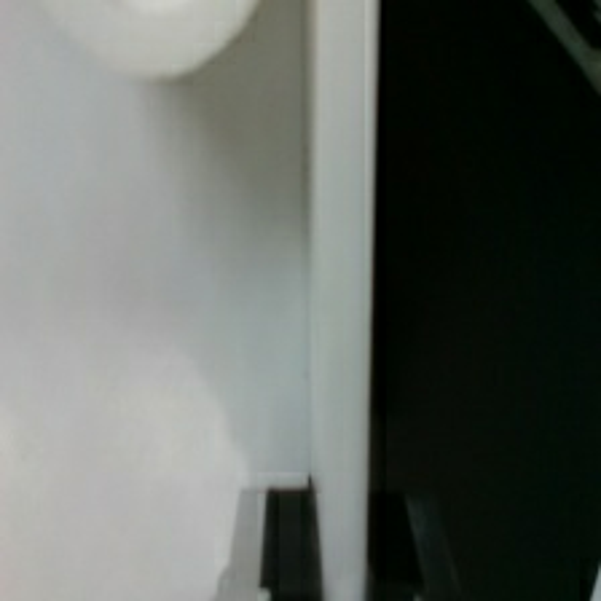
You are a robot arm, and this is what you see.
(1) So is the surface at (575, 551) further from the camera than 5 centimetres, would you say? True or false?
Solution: true
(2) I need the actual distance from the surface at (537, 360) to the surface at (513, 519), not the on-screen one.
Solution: 2.5 centimetres
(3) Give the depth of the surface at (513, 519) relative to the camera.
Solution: 11.1 centimetres
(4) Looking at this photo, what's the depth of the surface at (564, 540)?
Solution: 11.4 centimetres
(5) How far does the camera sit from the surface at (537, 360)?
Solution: 10.3 centimetres
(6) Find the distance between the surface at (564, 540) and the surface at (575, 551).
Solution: 0.4 centimetres
